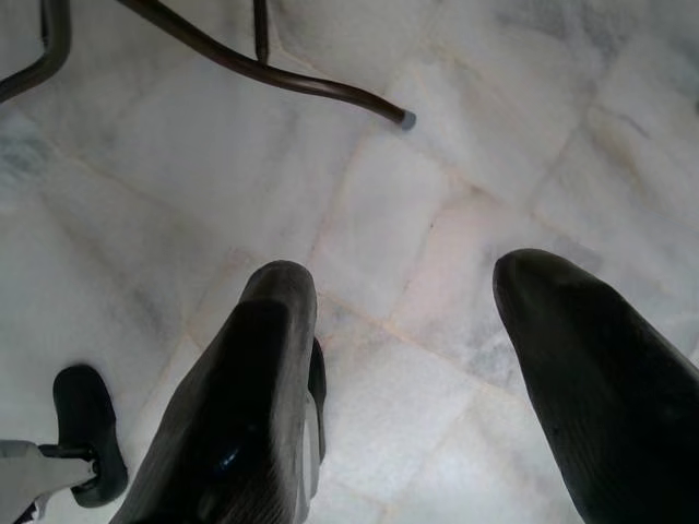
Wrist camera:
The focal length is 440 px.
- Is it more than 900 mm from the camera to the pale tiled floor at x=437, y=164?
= No
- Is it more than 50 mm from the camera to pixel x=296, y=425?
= Yes
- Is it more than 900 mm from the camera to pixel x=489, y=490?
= No
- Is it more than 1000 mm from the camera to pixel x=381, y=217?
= No
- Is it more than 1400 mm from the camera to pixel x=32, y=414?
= No
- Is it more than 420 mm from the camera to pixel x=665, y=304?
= Yes
